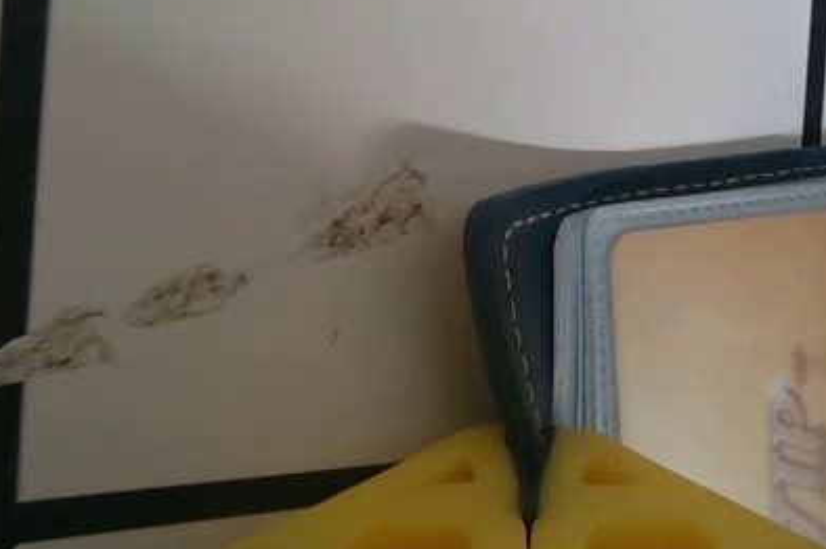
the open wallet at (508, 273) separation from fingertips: 2.3 centimeters
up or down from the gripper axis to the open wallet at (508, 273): up
